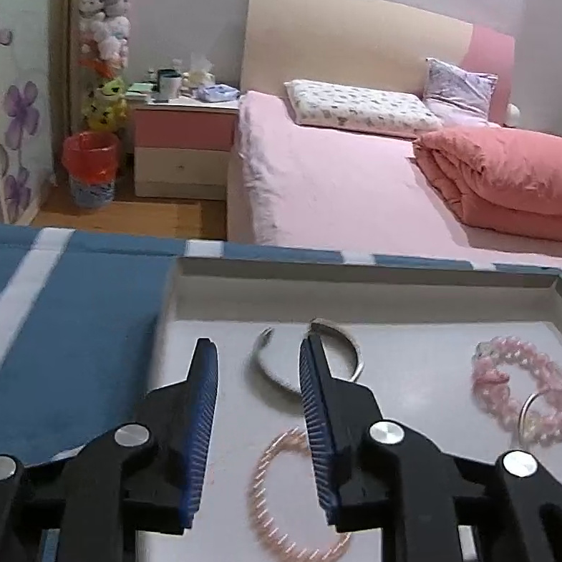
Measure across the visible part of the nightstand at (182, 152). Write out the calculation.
Real size ~ 45.7 cm
Edge pixels: (181, 198), (185, 97)
Size in the image = sqrt((185 - 181)**2 + (198 - 97)**2) = 101 px
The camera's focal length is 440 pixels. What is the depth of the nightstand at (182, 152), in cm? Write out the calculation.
Distance = focal length * real size / size in the image = 440 * 45.7 / 101 = 199.1 cm
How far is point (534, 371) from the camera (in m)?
0.26
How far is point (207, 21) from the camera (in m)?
1.93
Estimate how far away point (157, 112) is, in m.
1.81
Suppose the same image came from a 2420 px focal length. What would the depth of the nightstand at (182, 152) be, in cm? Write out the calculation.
Distance = focal length * real size / size in the image = 2420 * 45.7 / 101 = 1095.0 cm
